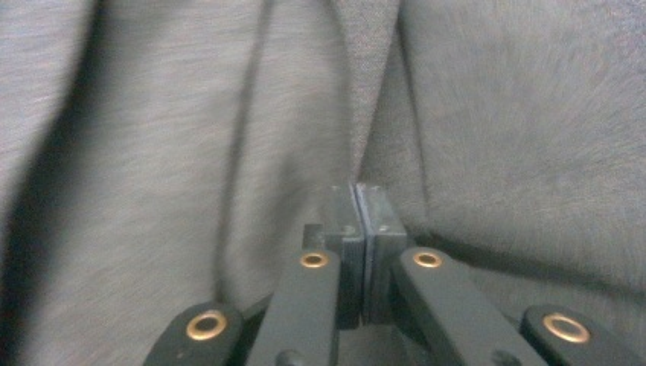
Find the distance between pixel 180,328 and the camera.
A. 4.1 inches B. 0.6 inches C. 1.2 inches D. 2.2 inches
D.
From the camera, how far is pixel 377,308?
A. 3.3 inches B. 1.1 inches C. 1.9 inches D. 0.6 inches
A.
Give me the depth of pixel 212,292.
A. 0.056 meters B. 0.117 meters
B.
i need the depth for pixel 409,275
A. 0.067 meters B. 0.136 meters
A.
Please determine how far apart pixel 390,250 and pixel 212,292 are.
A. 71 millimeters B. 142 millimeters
A.
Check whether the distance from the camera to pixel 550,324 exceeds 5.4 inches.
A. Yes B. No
B.
